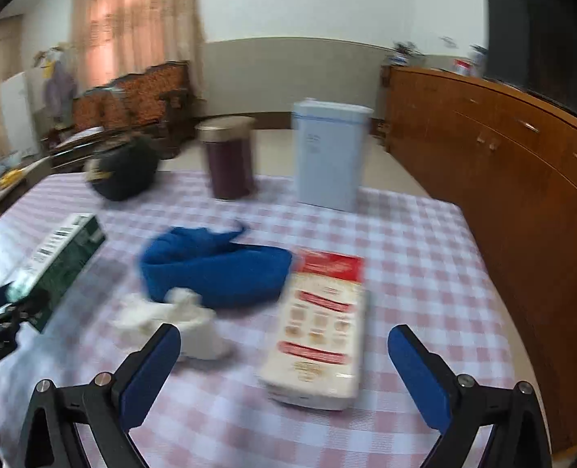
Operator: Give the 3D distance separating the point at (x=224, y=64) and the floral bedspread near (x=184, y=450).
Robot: There isn't a floral bedspread in this view.
